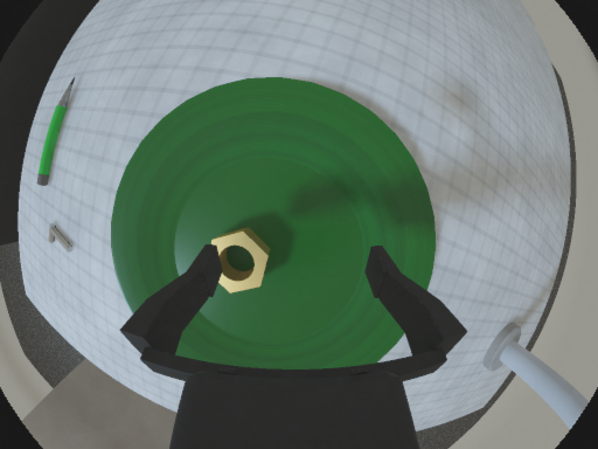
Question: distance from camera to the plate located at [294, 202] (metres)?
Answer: The plate located at [294, 202] sits about 0.151m away.

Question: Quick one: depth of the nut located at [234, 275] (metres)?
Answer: It's roughly 0.143m from the lens.

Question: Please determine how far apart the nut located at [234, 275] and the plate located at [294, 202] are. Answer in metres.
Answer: About 0.068m apart.

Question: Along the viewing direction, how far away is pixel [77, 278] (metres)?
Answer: Close to 0.148m.

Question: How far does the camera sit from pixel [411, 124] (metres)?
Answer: 0.153m, roughly.

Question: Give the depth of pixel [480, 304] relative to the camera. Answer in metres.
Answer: Approximately 0.182m.

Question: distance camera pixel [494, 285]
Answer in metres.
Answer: Roughly 0.181m.

